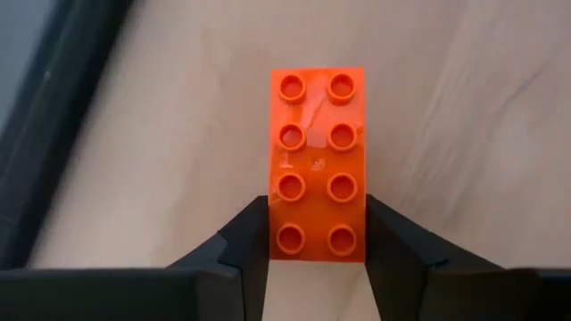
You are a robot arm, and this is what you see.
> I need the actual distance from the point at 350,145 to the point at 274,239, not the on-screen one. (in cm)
Somewhere around 4 cm.
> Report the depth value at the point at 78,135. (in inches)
6 in or so.
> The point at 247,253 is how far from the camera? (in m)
Roughly 0.06 m.
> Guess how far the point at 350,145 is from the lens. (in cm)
Roughly 9 cm from the viewpoint.
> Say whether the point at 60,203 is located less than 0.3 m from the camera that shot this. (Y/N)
Y
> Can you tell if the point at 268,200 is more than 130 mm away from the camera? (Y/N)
N
